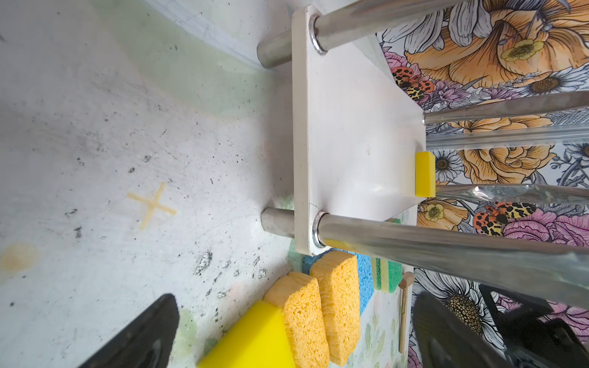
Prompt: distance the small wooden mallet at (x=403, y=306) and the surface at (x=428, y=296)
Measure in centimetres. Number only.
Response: 64.6

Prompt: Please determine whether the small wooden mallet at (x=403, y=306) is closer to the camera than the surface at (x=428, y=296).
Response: No.

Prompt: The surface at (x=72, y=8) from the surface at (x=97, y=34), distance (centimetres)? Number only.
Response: 1.4

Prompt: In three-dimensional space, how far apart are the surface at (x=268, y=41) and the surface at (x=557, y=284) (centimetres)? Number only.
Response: 25.7

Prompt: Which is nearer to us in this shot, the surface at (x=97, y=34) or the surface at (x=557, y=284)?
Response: surface at (x=557, y=284)

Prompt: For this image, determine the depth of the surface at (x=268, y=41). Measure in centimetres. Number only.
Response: 22.9

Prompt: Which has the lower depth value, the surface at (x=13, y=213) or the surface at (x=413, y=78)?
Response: surface at (x=13, y=213)

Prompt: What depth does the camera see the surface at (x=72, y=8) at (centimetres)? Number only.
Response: 13.1

